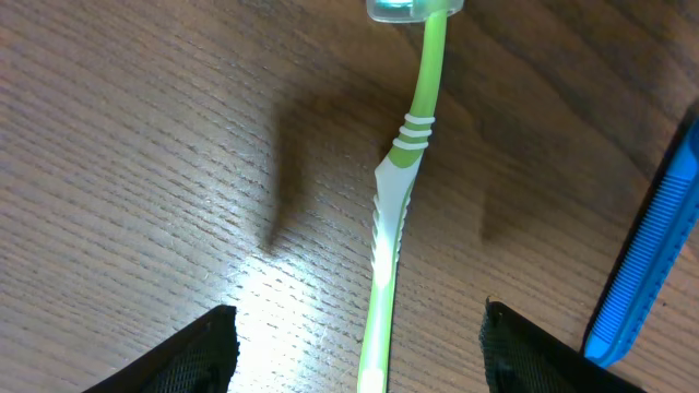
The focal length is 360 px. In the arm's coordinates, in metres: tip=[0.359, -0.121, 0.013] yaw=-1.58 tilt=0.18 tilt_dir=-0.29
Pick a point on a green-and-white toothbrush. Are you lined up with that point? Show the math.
Green-and-white toothbrush: pixel (397, 170)
Where the gripper would land: (345, 279)
Error right in the image ~ 0.015 m
Error up in the image ~ 0.037 m
Image right, in the arm's axes = (cos(yaw), sin(yaw)) = (cos(-1.58), sin(-1.58)) = (-0.009, -1.000)
Image up, in the arm's axes = (-sin(yaw), cos(yaw)) = (1.000, -0.009)
Move = error right * image right + error up * image up = 0.015 * (-0.009, -1.000) + 0.037 * (1.000, -0.009) = (0.037, -0.015) m
New position = tip + move = (0.359, -0.121) + (0.037, -0.015) = (0.396, -0.136) m
Distance to move = sqrt(0.037**2 + (-0.015)**2) = 0.040 m
Lined up (within 0.02 m)? 0.040 >= 0.02, so no
